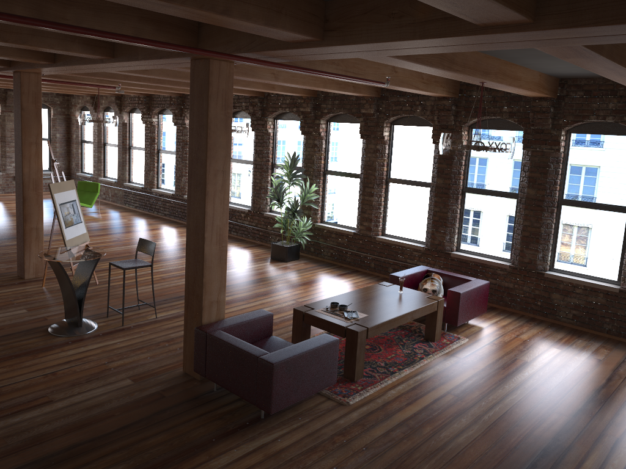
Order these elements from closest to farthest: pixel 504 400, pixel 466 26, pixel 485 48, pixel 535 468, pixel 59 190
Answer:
1. pixel 466 26
2. pixel 485 48
3. pixel 535 468
4. pixel 504 400
5. pixel 59 190

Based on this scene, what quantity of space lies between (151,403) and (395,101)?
627cm

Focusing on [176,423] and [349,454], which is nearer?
[349,454]

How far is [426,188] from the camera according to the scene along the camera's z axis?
9093mm

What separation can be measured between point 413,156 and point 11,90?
42.4ft

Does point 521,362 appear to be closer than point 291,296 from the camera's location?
Yes

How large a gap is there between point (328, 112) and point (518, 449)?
6.97 metres

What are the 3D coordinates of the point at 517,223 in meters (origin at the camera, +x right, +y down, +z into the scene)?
(3.02, 0.20, 7.99)

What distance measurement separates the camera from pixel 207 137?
16.3 ft

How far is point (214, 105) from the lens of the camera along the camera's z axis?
4.97 m

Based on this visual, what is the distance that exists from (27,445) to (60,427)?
0.30 m

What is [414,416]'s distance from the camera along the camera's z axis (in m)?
4.89

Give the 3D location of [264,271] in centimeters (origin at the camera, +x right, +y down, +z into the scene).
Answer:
(-85, 109, 949)

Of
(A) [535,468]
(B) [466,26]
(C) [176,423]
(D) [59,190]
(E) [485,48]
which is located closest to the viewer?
(B) [466,26]

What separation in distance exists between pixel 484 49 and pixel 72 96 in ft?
53.7

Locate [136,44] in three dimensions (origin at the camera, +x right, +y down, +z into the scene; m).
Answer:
(-1.49, -1.39, 4.57)

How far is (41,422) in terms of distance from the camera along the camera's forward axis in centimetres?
443

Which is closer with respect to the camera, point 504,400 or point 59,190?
point 504,400

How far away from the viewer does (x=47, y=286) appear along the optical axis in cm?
797

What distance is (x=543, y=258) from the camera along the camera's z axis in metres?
7.75

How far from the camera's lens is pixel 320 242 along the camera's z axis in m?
10.5

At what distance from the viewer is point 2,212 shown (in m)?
13.5

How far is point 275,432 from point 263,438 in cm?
13
